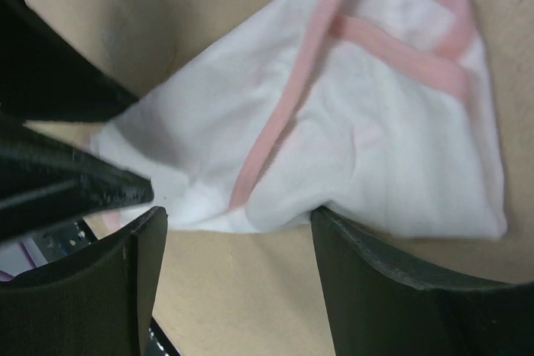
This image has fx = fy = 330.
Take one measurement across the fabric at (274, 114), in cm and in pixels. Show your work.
Physical size: about 16.8 cm
Endpoints: (123, 114), (493, 114)
Size in pixels = 493 - 123 = 370 px
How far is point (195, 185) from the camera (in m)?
0.172
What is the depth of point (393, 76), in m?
0.110
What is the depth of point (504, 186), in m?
0.105
